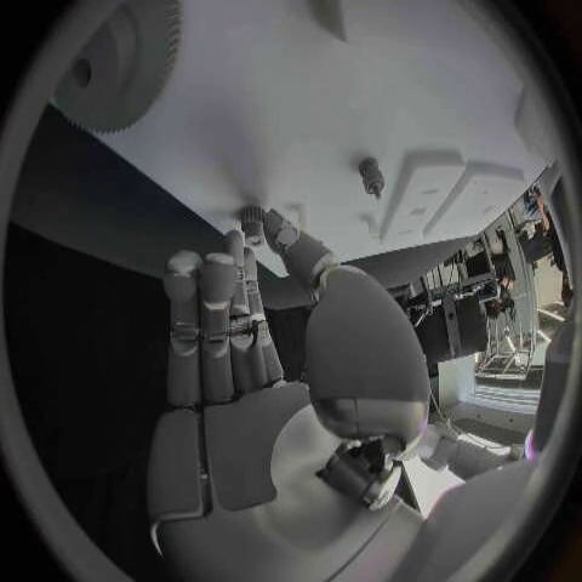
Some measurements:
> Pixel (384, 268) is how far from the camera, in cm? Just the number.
32.4
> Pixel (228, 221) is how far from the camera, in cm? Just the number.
12.9
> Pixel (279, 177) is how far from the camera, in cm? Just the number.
9.7
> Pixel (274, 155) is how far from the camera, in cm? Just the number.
8.2
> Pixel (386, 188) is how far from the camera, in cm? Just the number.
10.6
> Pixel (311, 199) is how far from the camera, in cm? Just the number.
11.8
